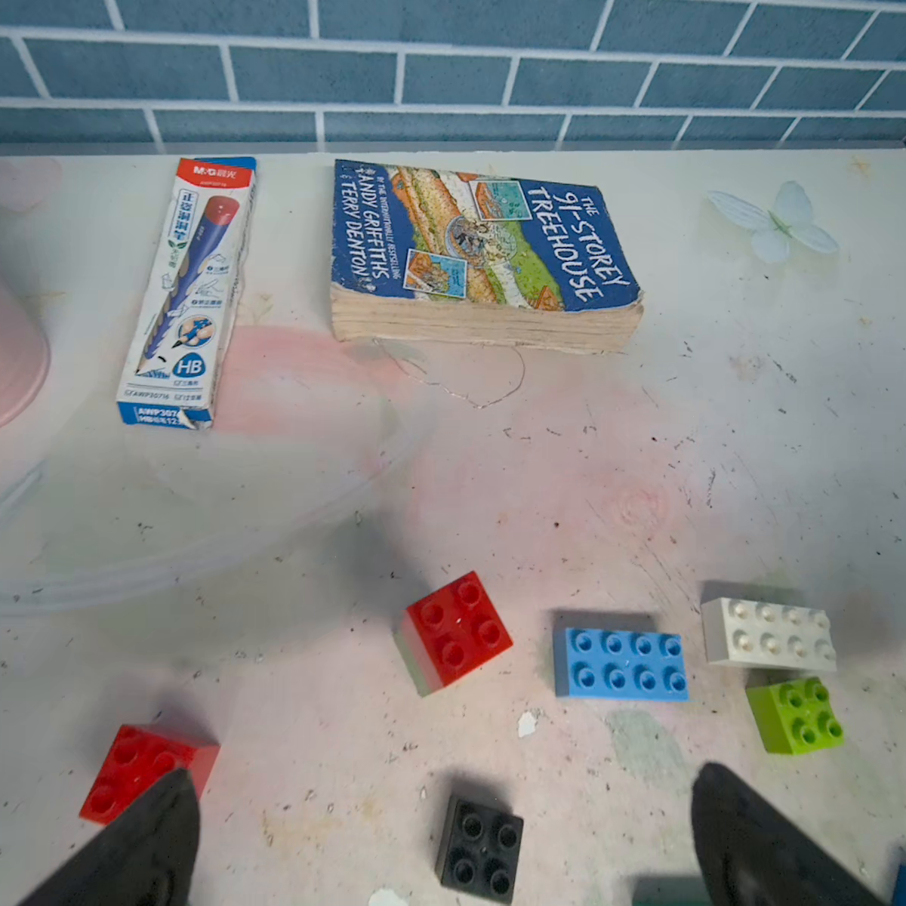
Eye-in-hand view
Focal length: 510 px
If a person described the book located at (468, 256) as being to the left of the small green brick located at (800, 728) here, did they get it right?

Yes.

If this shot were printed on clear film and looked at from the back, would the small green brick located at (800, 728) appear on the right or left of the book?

Left.

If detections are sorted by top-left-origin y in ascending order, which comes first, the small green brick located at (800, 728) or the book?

The book.

